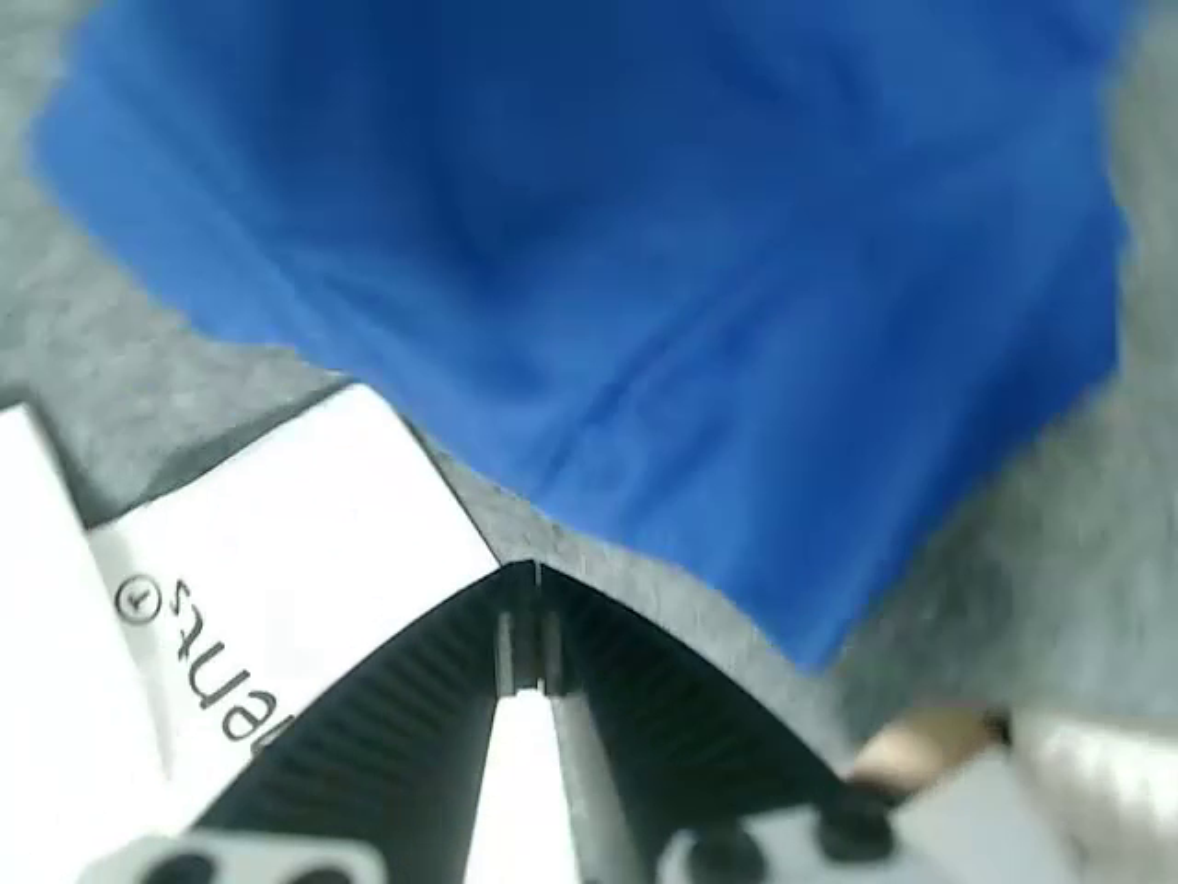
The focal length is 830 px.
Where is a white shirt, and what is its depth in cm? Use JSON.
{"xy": [297, 518], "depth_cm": 19.4}
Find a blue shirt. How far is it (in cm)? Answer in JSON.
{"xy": [700, 242], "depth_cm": 17.6}
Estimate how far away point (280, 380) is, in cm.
19.1
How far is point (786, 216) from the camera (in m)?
0.174
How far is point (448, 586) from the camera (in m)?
0.207
